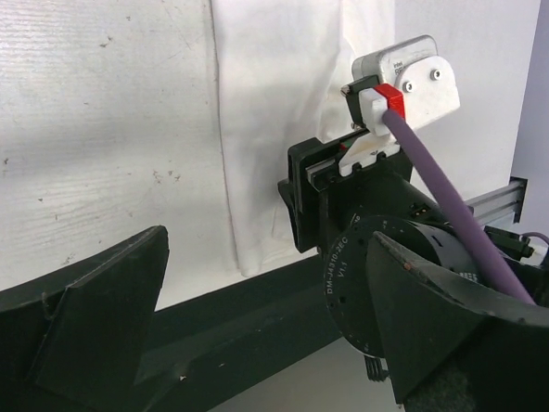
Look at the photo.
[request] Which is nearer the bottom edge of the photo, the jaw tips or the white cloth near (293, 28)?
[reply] the jaw tips
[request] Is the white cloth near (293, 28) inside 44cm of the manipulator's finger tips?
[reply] yes
